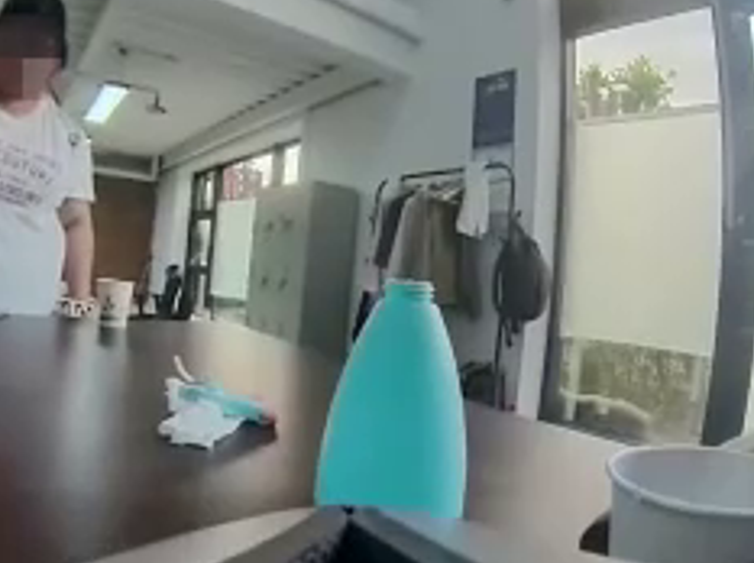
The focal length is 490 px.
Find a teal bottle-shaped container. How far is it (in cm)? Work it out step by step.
Location: (396, 422)
Edge pixels: (334, 399), (461, 399)
Apparent size = 461 - 334 = 127 px
Real size ≈ 6.5 cm
Depth = focal length × real size / apparent size = 490 × 6.5 / 127 = 25.1 cm
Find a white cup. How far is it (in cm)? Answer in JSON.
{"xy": [690, 509], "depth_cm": 10.4}
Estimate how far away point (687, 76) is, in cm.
212.8
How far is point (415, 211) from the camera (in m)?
2.56
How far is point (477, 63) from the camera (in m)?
2.80
